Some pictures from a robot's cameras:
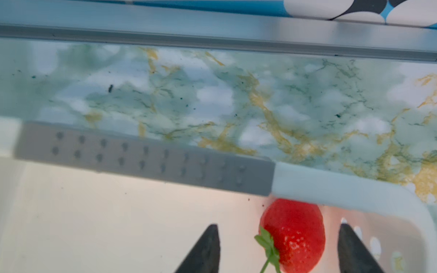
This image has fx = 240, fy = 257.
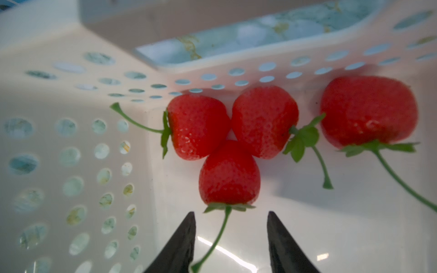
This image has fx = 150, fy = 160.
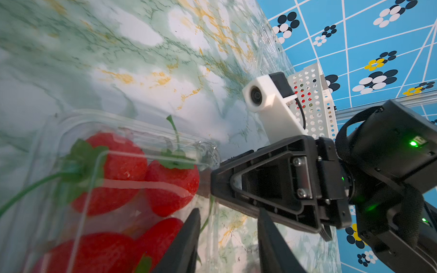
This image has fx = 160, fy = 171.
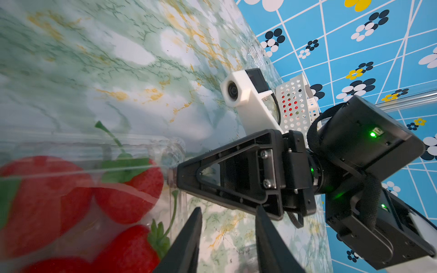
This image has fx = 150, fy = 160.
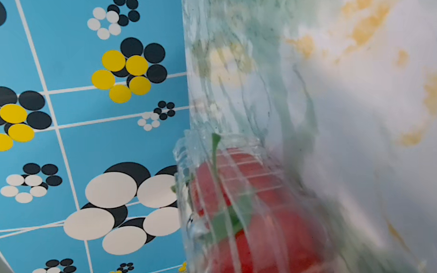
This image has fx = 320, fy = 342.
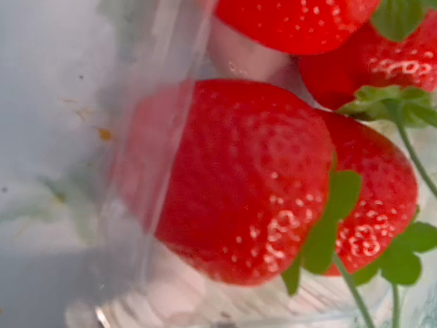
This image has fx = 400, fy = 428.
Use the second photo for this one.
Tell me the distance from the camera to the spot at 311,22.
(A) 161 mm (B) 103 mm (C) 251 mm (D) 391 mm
B

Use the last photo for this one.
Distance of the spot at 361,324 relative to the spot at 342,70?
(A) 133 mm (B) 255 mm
A

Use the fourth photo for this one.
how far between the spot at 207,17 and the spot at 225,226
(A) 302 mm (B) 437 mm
A

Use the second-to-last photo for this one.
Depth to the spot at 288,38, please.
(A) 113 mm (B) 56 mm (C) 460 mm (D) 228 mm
A

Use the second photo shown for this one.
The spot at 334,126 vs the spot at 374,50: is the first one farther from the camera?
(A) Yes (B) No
A

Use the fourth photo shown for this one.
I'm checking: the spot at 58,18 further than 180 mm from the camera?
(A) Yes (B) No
B

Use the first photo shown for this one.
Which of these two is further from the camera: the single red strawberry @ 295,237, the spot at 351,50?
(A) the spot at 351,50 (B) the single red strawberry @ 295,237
A

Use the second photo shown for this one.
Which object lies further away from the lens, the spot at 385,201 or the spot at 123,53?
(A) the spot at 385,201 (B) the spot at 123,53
A

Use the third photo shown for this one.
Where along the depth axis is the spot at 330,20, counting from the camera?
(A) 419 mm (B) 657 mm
A

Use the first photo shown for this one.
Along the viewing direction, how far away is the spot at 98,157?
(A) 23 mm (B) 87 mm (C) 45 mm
B

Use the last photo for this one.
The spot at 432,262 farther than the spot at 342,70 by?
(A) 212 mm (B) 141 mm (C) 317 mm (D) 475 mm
B

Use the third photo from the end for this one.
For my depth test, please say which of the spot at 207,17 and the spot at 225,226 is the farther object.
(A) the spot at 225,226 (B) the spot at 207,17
B

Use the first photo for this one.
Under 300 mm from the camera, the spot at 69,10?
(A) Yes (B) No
A

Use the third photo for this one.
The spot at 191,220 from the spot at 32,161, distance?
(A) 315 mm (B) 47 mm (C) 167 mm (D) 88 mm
D

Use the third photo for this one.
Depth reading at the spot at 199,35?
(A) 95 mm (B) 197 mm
B

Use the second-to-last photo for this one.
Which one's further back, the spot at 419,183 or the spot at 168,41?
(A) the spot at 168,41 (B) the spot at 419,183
A

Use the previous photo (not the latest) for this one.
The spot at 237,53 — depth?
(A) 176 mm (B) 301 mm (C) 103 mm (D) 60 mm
A

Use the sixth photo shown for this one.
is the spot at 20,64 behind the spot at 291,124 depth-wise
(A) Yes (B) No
B

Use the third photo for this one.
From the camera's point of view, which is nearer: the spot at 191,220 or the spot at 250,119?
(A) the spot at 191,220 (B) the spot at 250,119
A

